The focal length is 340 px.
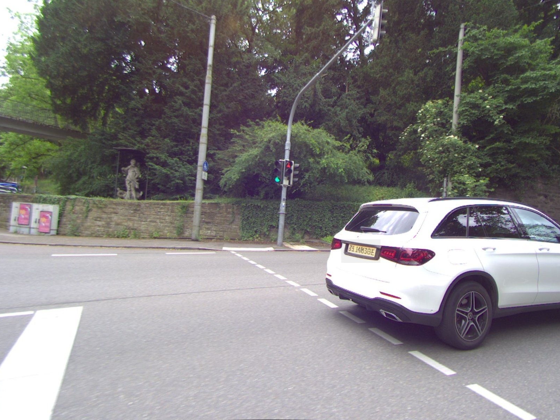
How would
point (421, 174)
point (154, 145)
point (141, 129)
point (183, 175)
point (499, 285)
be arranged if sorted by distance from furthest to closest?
point (141, 129)
point (421, 174)
point (154, 145)
point (183, 175)
point (499, 285)

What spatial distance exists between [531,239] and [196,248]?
357 inches

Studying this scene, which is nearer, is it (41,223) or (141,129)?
(41,223)

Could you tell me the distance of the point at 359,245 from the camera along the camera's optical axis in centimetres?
342

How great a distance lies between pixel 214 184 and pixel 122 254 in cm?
1128

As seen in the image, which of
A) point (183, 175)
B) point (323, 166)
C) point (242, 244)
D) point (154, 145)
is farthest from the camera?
point (154, 145)

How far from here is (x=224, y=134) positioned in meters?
22.0

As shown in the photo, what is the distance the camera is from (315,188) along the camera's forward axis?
818 inches

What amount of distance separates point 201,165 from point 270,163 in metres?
2.92

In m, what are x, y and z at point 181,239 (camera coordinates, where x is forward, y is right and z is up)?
(12.80, -3.67, -1.06)

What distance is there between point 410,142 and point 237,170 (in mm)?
9451

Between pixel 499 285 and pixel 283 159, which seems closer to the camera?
pixel 499 285

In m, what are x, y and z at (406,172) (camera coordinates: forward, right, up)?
(20.34, 7.40, 2.14)

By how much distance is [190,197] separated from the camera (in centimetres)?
1637

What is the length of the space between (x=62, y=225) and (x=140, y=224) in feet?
11.9

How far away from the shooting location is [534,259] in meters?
4.29

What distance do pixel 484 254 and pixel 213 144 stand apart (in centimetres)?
1735

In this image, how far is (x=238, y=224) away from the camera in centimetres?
1487

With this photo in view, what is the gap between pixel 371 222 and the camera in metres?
3.56

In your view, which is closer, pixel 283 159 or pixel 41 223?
pixel 283 159

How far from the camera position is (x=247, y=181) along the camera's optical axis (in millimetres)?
17974

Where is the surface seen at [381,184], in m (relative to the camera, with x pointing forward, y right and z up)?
(19.67, 5.75, 1.39)

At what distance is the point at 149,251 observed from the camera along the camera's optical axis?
9707 mm
